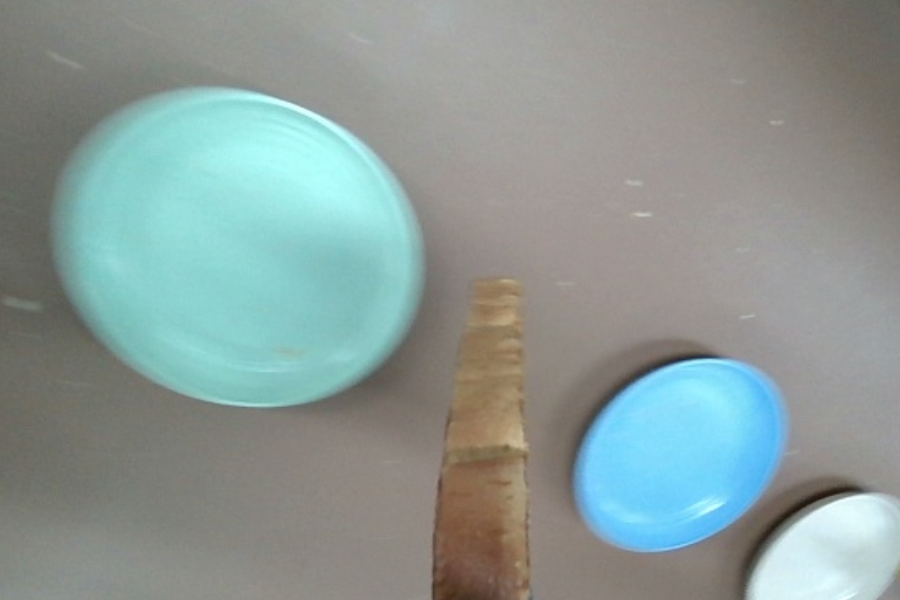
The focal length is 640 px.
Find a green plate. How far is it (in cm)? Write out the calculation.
Location: (236, 243)
Edges: (200, 397), (274, 100)
Size in pixels = sqrt((274 - 200)^2 + (397 - 100)^2) = 306 px
Real size: about 19.6 cm
Distance from the camera = focal length * real size / size in pixels = 640 * 19.6 / 306 = 41.0 cm
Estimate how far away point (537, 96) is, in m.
0.426
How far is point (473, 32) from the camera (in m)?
0.401
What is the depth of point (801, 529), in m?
0.649
